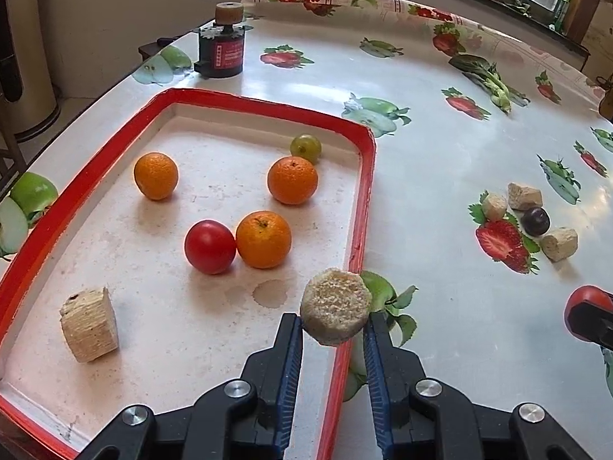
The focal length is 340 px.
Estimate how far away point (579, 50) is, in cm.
105.8
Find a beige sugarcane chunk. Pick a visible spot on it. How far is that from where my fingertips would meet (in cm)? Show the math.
Where the fingertips would meet: at (330, 324), depth ≈ 13.1 cm
Beige sugarcane chunk: at (336, 312), depth ≈ 10.9 cm
Ahead = object depth - fingertip depth = 10.9 - 13.1 = -2.2 cm
Right of the fingertips ≈ 0.2 cm
Down from the fingertips ≈ -1.0 cm
Total distance = sqrt(ahead^2 + right^2 + down^2) = sqrt((-2.2)^2 + 0.2^2 + (-1.0)^2) = 2.4 cm
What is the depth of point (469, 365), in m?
0.198
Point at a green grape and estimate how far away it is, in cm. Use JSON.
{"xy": [306, 147], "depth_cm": 27.1}
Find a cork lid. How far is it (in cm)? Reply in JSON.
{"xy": [228, 13], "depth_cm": 31.8}
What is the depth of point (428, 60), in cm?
55.0
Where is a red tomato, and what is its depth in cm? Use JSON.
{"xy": [209, 246], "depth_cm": 18.7}
